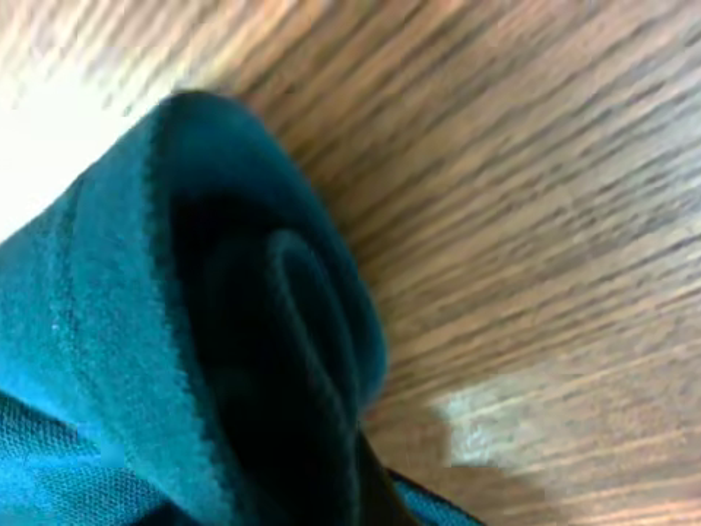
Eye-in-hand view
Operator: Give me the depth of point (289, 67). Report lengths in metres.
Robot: 0.065m.
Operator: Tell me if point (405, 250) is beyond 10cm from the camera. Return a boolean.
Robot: False
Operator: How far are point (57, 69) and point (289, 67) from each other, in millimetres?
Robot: 39mm.
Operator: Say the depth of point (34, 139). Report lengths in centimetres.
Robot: 7.9cm.
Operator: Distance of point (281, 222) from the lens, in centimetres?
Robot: 6.8cm.
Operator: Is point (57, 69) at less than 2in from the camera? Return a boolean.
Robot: False
